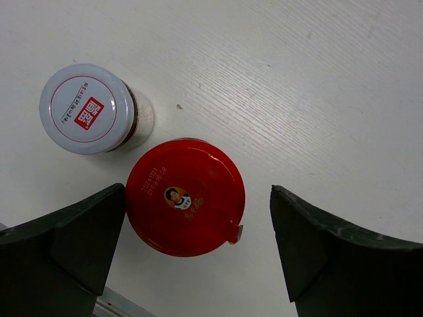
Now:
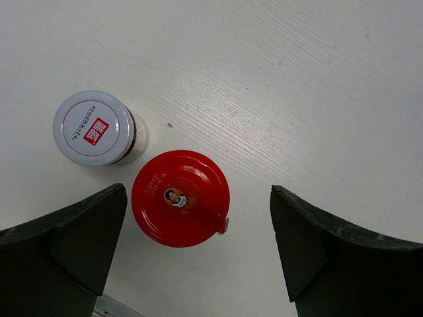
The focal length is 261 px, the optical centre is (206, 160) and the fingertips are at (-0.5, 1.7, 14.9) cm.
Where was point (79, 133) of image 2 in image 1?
[69, 115]
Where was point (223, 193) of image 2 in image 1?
[236, 194]
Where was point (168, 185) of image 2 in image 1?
[170, 183]
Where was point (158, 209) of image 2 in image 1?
[158, 211]
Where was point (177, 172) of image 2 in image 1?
[180, 167]
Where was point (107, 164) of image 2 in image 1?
[103, 151]
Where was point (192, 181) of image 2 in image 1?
[198, 178]
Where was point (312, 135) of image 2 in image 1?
[343, 121]
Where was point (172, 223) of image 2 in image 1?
[173, 229]
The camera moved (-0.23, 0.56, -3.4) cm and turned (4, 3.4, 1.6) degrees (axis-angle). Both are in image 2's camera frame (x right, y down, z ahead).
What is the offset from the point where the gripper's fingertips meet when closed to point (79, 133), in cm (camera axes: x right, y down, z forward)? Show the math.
Match in image 1: (69, 115)
Lens distortion: small
Corrected for the turn = (69, 115) rotated by (-4, -3.4, -1.6) degrees = (49, 137)
Disparity in x = 49 - 79 = -30 px
Pixels from centre = 49 - 206 = -157 px
Depth = (focal length · move right - pixels from centre · move ahead) / disparity = (261 · (-0.23) - (-157) · (-3.4)) / (-30) = (-60.03 - 533.8) / (-30) = -593.83 / (-30) = 19.8 cm
Right of the camera = (x - centre x) · depth / focal length = (79 - 206) · 19.8 / 261 = -9.6 cm
Down from the camera = (y - centre y) · depth / focal length = (133 - 160) · 19.8 / 261 = -2.0 cm
From the fingertips = (right, down, depth) - fingertips = (-9.6, -2.0, 19.8) - (-0.5, 1.7, 14.9) = (-9.1, -3.7, 4.9) cm
Is that point where the fingertips would close? no
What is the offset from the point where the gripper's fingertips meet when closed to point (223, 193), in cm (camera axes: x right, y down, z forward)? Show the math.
Match in image 1: (236, 194)
Lens distortion: small
Corrected for the turn = (236, 194) rotated by (-4, -3.4, -1.6) degrees = (222, 212)
Disparity in y = 212 - 193 = 19 px
Pixels from centre = 212 - 160 = 52 px
Depth = (focal length · move down - pixels from centre · move ahead) / disparity = (261 · 0.56 - 52 · (-3.4)) / 19 = (146.16 - (-176.8)) / 19 = 322.96 / 19 = 17.0 cm
Right of the camera = (x - centre x) · depth / focal length = (223 - 206) · 17.0 / 261 = 1.1 cm
Down from the camera = (y - centre y) · depth / focal length = (193 - 160) · 17.0 / 261 = 2.1 cm
From the fingertips = (right, down, depth) - fingertips = (1.1, 2.1, 17.0) - (-0.5, 1.7, 14.9) = (1.6, 0.4, 2.1) cm
Is that point where the fingertips would close? no
